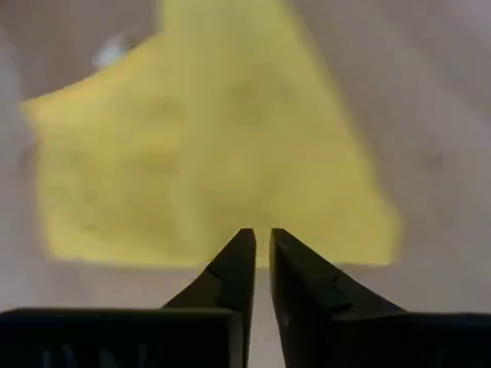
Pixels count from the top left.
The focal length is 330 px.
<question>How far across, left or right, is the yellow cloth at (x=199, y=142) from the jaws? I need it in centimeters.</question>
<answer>That's 2.9 centimeters to the left.</answer>
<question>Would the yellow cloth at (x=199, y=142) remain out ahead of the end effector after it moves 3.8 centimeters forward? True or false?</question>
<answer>True</answer>
